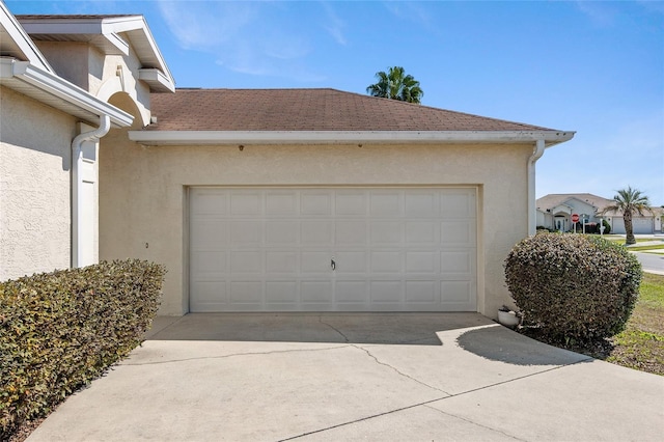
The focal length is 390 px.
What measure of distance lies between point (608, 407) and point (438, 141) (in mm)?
4988

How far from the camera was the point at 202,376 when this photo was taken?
4598 millimetres

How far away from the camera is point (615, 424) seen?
3.57m

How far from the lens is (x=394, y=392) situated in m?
4.18

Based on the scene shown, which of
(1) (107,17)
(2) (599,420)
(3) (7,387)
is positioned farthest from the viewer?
(1) (107,17)

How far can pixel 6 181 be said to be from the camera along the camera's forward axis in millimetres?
4285

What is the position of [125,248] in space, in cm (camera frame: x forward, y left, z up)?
(781, 417, -55)

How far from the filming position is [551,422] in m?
3.59

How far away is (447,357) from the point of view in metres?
5.34

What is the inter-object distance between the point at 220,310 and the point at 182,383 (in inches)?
145

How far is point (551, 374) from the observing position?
4.79 meters

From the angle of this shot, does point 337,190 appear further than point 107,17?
Yes

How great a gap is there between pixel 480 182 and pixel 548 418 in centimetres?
494

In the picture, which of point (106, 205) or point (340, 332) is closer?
point (340, 332)

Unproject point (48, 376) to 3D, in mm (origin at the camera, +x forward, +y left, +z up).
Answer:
(3398, 2486, -1359)

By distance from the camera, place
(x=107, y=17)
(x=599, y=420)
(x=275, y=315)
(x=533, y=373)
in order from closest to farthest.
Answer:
(x=599, y=420), (x=533, y=373), (x=107, y=17), (x=275, y=315)

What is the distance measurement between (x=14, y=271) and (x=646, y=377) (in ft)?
25.0

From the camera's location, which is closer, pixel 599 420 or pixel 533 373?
pixel 599 420

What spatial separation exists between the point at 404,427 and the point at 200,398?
2072 millimetres

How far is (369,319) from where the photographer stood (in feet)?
24.5

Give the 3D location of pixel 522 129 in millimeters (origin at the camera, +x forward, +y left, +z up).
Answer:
(7547, -3704, 1787)

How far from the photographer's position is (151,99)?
9.62 m

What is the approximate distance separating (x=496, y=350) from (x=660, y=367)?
6.53 ft
